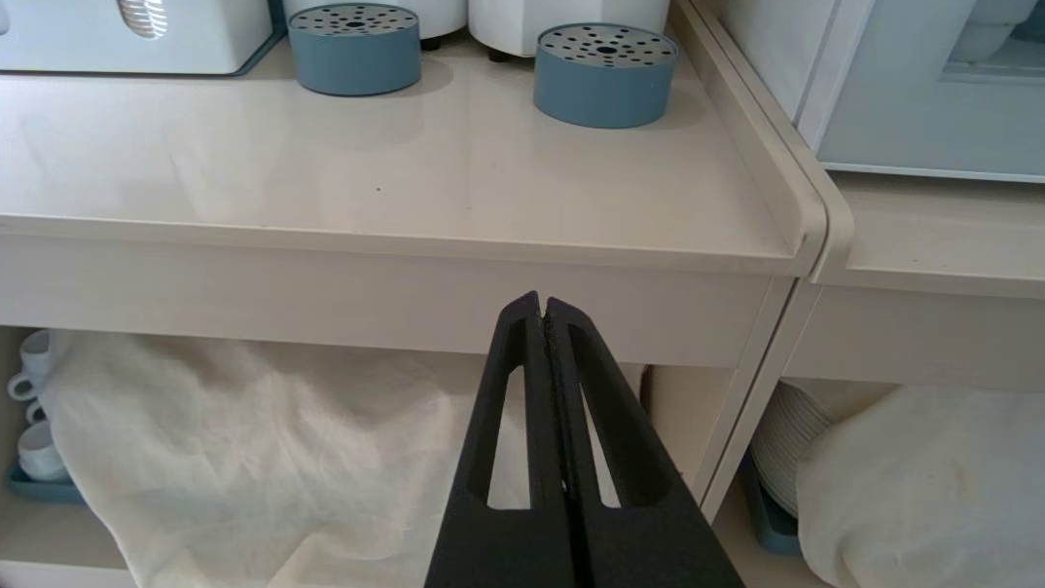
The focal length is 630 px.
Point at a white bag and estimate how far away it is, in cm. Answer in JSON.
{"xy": [956, 481], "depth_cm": 65.6}
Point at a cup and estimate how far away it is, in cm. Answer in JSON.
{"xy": [44, 469], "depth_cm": 79.1}
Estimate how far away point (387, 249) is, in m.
0.408
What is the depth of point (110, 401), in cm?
73.4
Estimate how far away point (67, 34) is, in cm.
57.1
